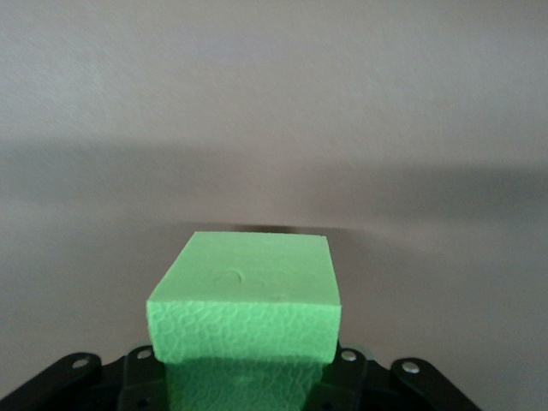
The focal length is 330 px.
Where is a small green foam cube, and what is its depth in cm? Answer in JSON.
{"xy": [241, 295], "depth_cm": 10.1}
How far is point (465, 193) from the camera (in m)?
0.184
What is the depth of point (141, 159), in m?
0.175
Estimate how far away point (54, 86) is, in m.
0.166
